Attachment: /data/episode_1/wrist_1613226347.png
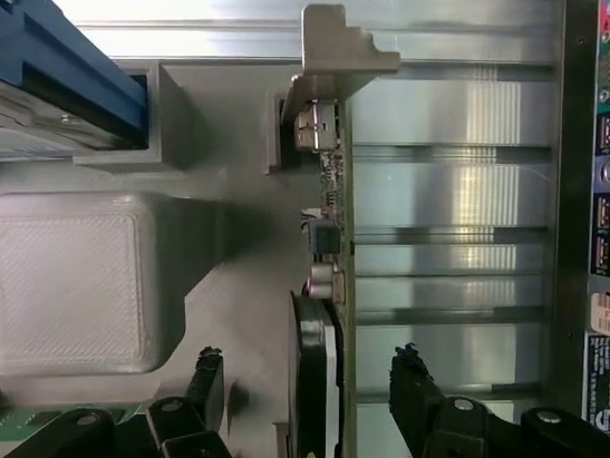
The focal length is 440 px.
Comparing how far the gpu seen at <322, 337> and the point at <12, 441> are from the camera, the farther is the point at <12, 441>.
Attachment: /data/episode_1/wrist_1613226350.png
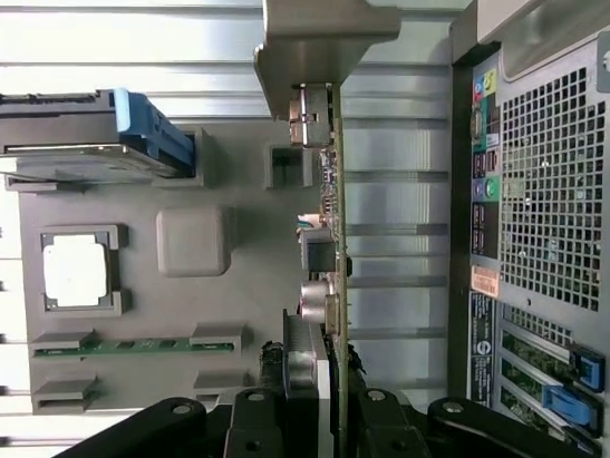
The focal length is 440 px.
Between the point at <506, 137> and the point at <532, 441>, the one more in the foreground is the point at <532, 441>.
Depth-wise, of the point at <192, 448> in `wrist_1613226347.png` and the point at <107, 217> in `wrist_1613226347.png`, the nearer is the point at <107, 217> in `wrist_1613226347.png`.
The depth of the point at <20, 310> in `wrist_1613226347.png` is 6 centimetres.
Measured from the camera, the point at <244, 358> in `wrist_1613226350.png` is 32 centimetres away.
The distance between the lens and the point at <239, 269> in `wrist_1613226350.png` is 32 centimetres.
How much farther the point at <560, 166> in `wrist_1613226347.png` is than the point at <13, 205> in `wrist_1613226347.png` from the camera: 14 centimetres.
